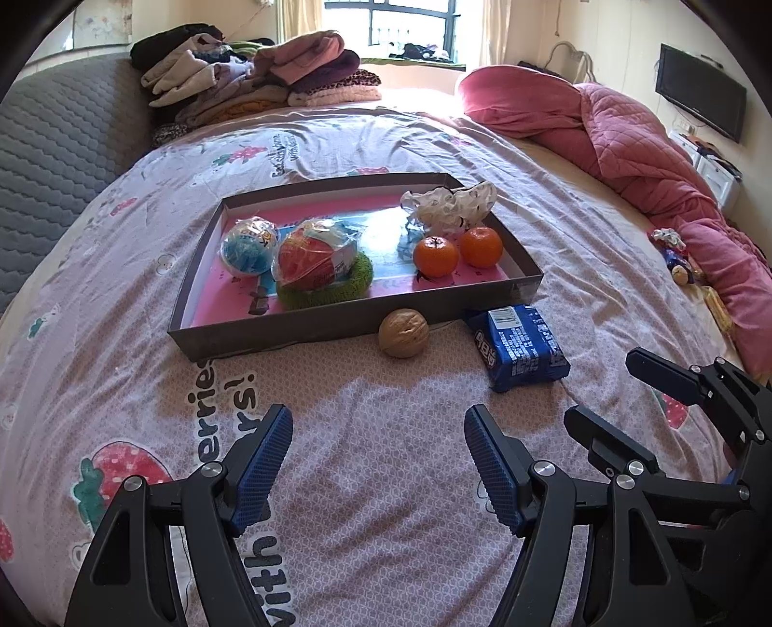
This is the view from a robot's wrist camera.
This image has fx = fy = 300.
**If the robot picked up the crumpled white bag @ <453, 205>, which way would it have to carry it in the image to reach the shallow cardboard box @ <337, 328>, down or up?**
Down

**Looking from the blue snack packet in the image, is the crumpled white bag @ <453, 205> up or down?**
Up

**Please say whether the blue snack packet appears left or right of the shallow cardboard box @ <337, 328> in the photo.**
Right

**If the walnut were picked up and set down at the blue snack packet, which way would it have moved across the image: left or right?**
Right

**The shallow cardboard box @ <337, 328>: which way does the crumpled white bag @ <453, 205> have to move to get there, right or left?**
Left

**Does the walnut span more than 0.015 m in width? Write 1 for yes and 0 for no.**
1

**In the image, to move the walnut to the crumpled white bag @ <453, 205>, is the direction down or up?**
Up

